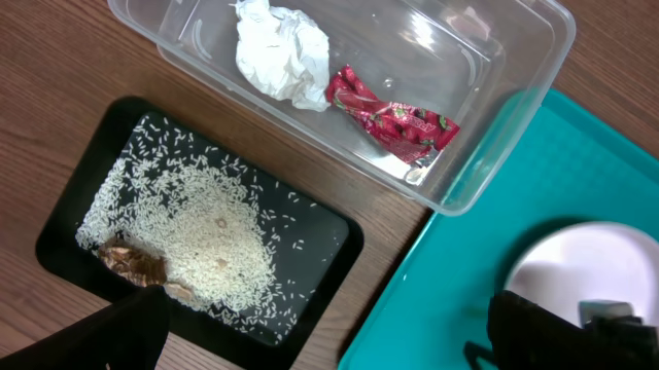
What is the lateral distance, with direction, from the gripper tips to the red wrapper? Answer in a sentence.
Seen from the wrist camera, the red wrapper is offset from the fingertips by 73 millimetres to the right.
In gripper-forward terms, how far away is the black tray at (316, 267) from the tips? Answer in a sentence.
In the pointing direction, the distance still to close between the jaws and the black tray is 218 millimetres.
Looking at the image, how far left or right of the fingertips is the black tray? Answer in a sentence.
The sideways correction needed to align the end effector with the black tray is 16 millimetres to the left.
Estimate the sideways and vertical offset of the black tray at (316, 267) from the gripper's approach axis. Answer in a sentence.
To line the gripper up with the black tray at (316, 267) in its own frame, it should move 16 millimetres to the left and 169 millimetres down.
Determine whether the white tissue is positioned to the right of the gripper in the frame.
No.
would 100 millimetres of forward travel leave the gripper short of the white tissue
Yes.
